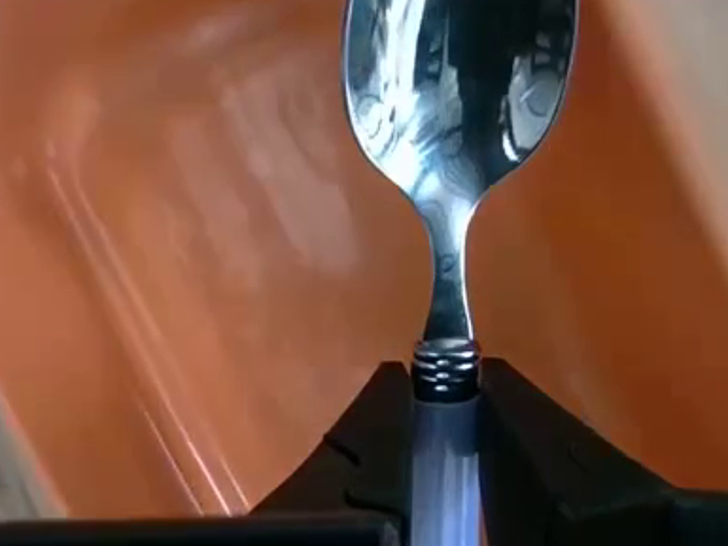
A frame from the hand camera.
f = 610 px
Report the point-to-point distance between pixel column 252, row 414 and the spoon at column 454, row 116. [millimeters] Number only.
111

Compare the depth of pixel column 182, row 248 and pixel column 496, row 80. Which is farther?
pixel column 182, row 248

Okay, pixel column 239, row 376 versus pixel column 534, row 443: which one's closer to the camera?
pixel column 534, row 443

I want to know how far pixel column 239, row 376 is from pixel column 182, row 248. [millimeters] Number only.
39

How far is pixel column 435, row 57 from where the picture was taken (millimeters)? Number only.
90

